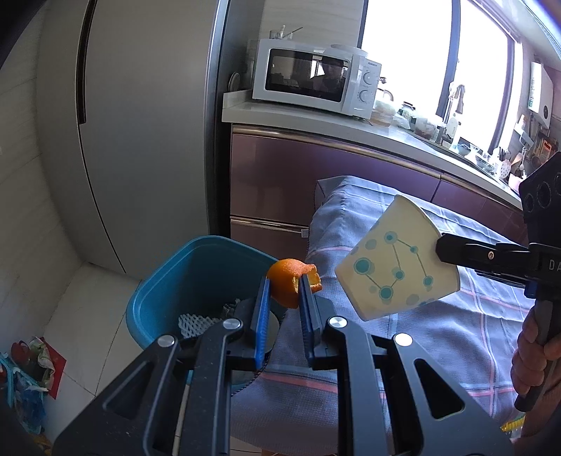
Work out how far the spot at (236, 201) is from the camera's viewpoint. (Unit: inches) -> 28.0 in
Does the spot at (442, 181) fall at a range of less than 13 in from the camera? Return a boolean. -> false
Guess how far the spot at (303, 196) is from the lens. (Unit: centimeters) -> 68.7 cm
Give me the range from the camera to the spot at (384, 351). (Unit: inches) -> 2.6 in
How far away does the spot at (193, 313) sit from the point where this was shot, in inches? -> 13.2 in
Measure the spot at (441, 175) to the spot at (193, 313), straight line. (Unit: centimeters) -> 83.5 cm
